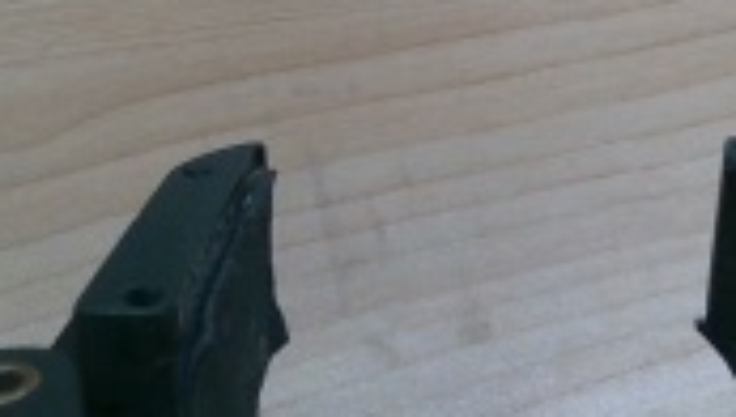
lens-to-pixel x=593, y=227 distance ... 16.8 cm
sensor-to-pixel x=427, y=402 distance ... 15.1 cm
camera depth of pixel x=584, y=282 ... 16.3 cm
pixel x=665, y=351 distance from lens ... 15.8 cm
